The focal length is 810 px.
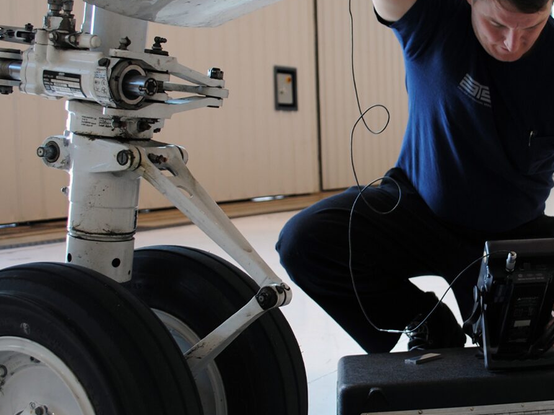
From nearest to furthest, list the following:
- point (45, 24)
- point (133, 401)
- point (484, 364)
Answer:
point (133, 401) < point (45, 24) < point (484, 364)

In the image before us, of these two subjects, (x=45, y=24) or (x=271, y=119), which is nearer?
(x=45, y=24)

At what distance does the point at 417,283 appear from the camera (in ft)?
12.6

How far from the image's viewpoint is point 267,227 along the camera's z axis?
633cm

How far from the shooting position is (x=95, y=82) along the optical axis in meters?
1.22

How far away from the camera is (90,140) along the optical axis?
126 cm

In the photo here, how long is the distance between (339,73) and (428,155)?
9048 mm

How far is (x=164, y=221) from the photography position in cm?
683

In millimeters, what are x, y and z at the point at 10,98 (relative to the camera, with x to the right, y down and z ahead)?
(-2216, -917, 6979)

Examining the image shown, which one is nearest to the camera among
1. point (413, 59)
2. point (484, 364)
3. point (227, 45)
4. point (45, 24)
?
point (45, 24)

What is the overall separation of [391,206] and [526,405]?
70 cm

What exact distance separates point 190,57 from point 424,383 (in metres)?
7.22

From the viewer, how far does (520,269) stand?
4.79ft

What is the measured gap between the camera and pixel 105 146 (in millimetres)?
1246

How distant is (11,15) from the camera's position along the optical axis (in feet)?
22.6

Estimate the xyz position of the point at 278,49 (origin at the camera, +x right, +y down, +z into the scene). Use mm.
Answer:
(18, -1912, 9738)

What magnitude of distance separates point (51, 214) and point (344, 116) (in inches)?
195

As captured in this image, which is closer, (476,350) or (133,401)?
(133,401)

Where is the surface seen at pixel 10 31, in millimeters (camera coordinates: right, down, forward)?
(-425, -284, 1334)

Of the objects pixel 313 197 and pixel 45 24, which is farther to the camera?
pixel 313 197

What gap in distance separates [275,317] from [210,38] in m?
7.63

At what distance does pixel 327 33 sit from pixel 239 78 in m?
2.06

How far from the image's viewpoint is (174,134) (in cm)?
825
